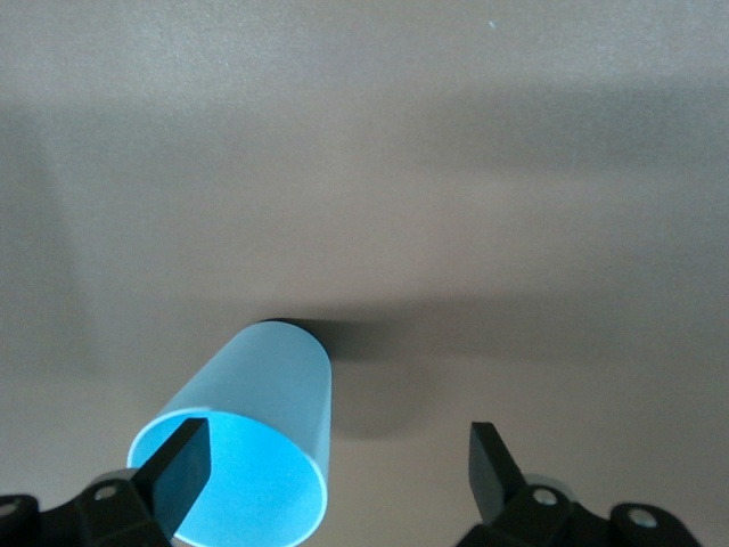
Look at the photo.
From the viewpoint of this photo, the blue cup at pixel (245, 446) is 218 mm away.
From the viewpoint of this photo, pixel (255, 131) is 195 mm away.
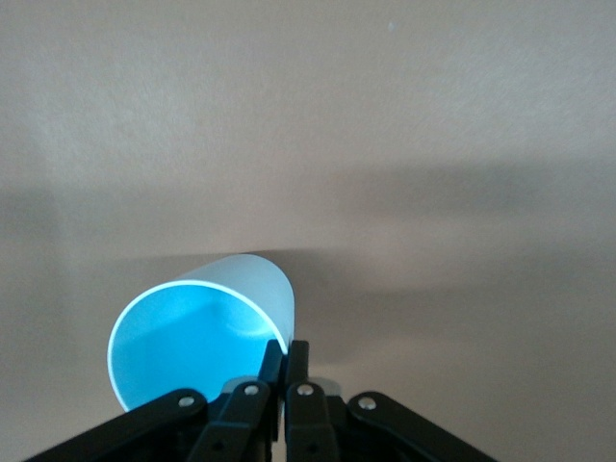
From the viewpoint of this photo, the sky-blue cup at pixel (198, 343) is 214 mm away.
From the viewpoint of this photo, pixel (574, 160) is 215 mm away.
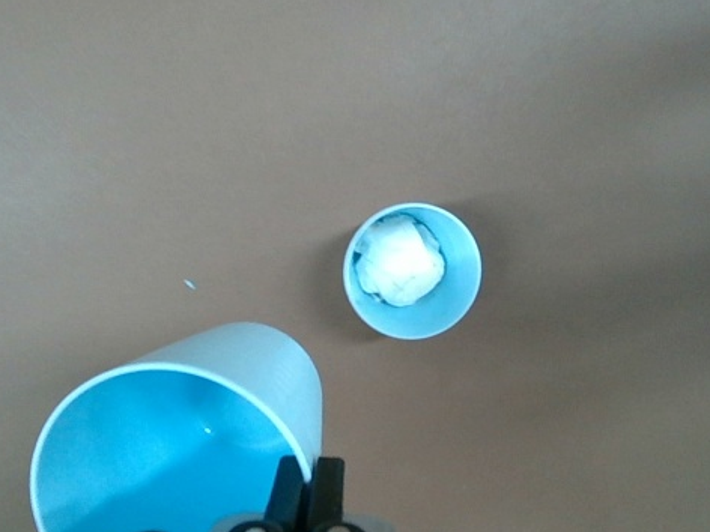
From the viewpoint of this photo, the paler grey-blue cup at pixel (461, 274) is 347 mm away.
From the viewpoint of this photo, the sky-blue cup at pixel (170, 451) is 202 mm away.
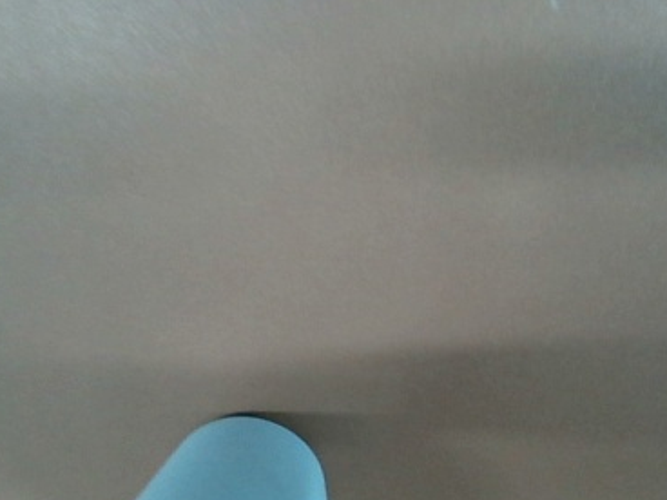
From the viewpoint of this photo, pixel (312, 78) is 219 mm away.
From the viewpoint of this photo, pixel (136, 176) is 230 mm away.
